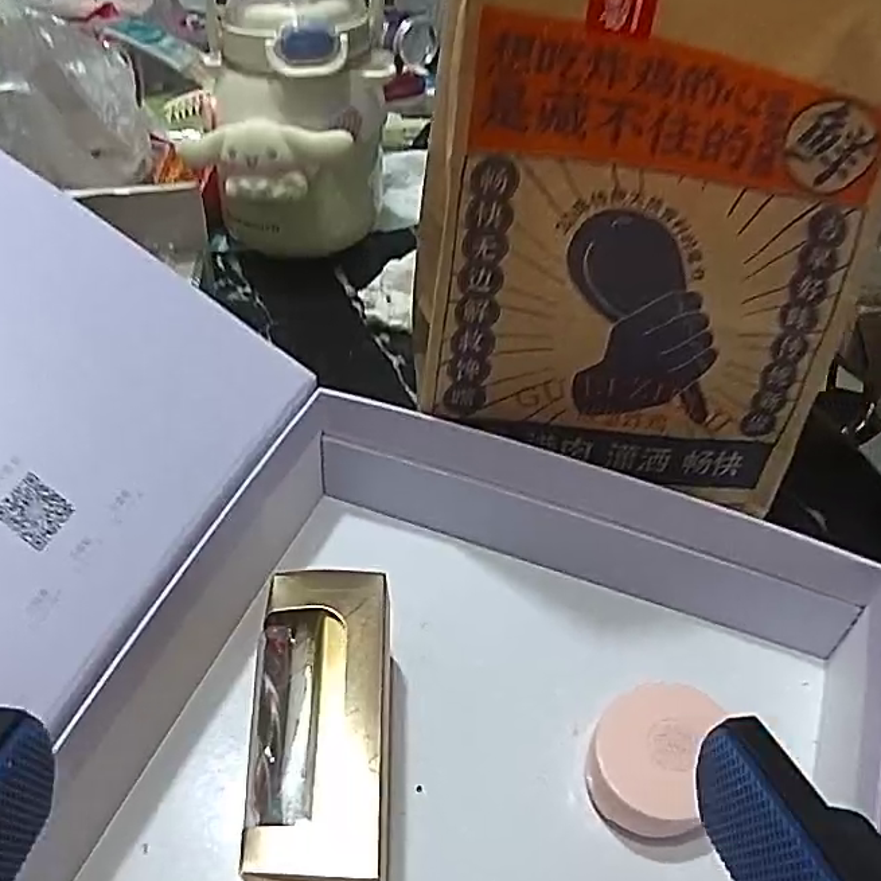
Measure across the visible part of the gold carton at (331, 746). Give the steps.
True size ≈ 3.8 cm
Endpoints: (249, 745), (389, 747)
Apparent size = √((389 − 249)² + (747 − 745)²) = 140 px
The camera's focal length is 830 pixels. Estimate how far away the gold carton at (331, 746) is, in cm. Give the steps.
Depth = focal length × true size ÷ apparent size = 830 × 3.8 ÷ 140 = 22.5 cm
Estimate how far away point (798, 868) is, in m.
0.077
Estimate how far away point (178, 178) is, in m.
0.417
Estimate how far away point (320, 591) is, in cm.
25.2
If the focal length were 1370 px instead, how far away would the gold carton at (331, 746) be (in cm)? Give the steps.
Depth = focal length × true size ÷ apparent size = 1370 × 3.8 ÷ 140 = 37.2 cm
